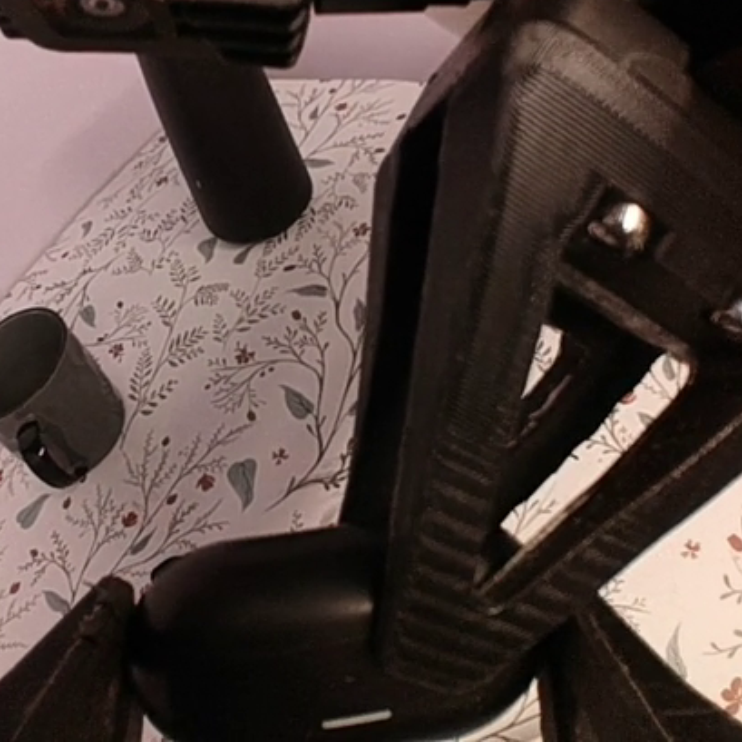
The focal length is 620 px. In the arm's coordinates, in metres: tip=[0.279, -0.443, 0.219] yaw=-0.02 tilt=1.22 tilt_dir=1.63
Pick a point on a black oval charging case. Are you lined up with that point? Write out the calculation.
Black oval charging case: at (254, 634)
Spot straight below the gripper: (339, 611)
Gap right in the picture ≈ -0.007 m
Gap up in the picture ≈ -0.009 m
Picture right, in the arm's axes = (cos(yaw), sin(yaw)) = (cos(-0.02), sin(-0.02)) = (1.000, -0.020)
Picture up, in the arm's axes = (-sin(yaw), cos(yaw)) = (0.020, 1.000)
Move = gap right × picture right + gap up × picture up = -0.007 × (1.000, -0.020) + (-0.009) × (0.020, 1.000) = (-0.007, -0.009) m
New position = tip + move = (0.279, -0.443) + (-0.007, -0.009) = (0.272, -0.452) m
Distance to move = √((-0.007)² + (-0.009)²) = 0.011 m
Lined up (within 0.02 m)? 0.011 < 0.02, so yes
